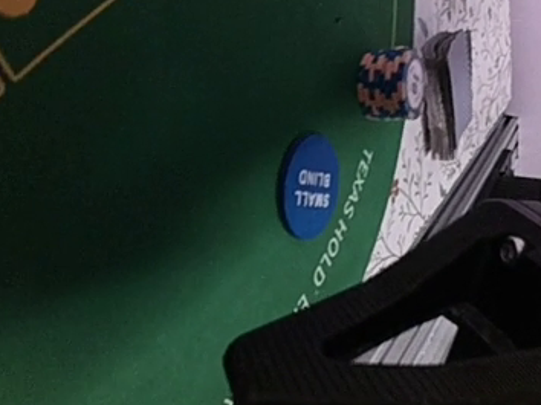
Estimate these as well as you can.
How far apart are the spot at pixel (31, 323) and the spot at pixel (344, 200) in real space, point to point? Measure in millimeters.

181 mm

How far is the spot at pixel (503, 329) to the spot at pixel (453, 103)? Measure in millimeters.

269 mm

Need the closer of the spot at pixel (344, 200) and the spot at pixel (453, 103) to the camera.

The spot at pixel (344, 200)

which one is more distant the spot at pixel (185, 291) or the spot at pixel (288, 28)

The spot at pixel (288, 28)

